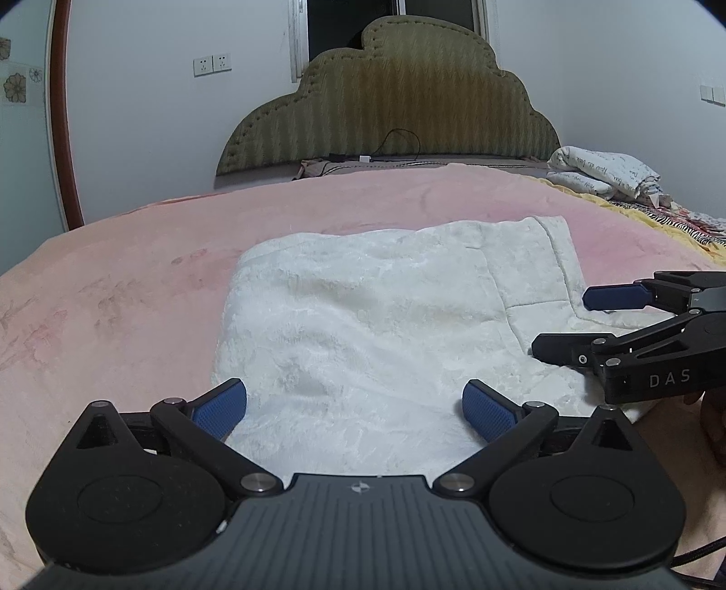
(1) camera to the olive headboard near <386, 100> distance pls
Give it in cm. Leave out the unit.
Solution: 142.2
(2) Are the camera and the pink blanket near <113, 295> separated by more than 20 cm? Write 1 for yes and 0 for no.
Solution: 1
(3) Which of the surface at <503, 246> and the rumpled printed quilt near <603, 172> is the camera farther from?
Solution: rumpled printed quilt near <603, 172>
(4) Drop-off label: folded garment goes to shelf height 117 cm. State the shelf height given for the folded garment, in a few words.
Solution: 117 cm
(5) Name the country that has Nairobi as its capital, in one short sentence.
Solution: Nairobi is the capital of Kenya.
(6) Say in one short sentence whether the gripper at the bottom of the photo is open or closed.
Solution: The gripper is open.
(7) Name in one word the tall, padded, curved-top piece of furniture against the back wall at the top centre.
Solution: Headboard
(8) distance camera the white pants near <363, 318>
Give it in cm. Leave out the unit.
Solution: 17.9
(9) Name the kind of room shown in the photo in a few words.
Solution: A bedroom
